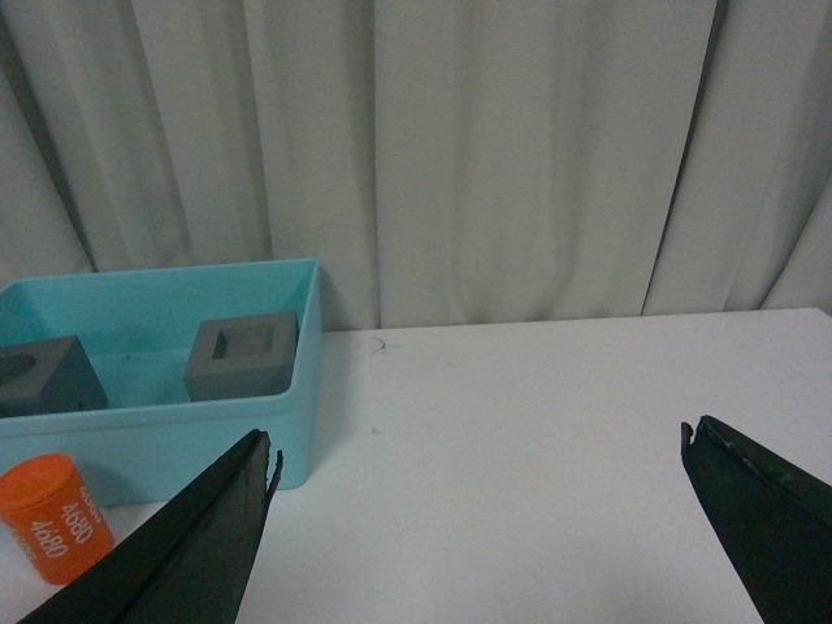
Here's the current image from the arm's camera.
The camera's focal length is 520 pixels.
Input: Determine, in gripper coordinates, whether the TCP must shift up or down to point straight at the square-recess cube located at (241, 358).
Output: down
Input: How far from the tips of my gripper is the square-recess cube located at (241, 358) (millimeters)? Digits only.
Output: 369
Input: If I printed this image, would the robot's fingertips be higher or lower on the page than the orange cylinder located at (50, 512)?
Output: higher
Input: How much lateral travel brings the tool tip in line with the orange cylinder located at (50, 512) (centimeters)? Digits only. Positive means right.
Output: -24
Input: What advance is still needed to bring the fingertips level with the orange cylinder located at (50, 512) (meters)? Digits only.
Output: 0.14
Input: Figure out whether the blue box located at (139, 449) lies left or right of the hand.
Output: left
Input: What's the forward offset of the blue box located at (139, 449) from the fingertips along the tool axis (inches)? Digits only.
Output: 8
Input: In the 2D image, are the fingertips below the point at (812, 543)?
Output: no
